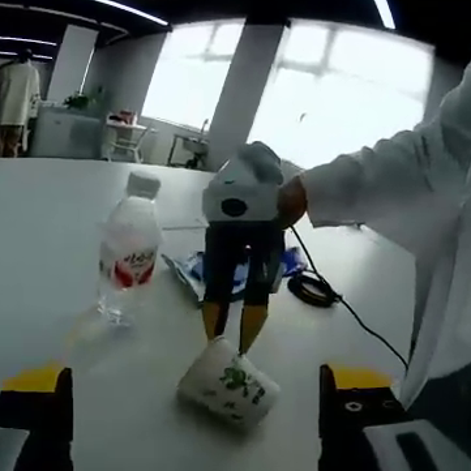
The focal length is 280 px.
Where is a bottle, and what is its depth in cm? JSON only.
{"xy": [131, 239], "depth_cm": 25.7}
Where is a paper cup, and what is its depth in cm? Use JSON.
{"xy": [221, 381], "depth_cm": 21.6}
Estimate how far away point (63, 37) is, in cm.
383.6
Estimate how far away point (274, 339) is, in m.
0.368
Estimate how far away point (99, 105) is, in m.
5.321
